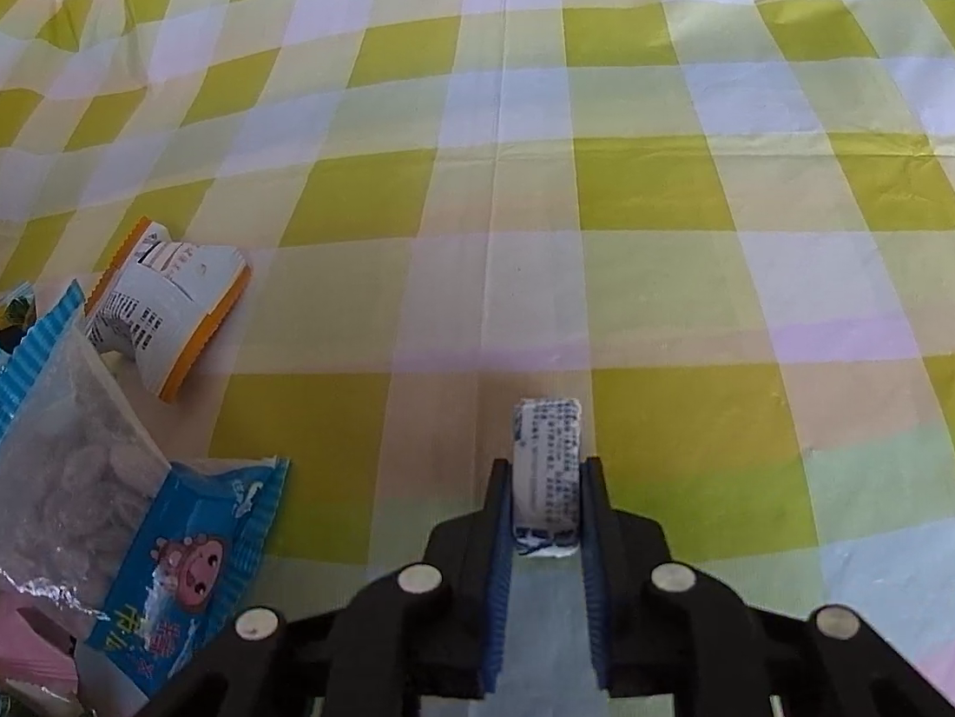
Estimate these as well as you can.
**After a left-right flip of the image, is the small white candy located at [548, 470] to the left or right of the orange-edged white packet located at [161, 305]?**
left

**If you scanned the image starting at its left edge, which would you reach last, the orange-edged white packet located at [161, 305] or the small white candy located at [548, 470]?**
the small white candy

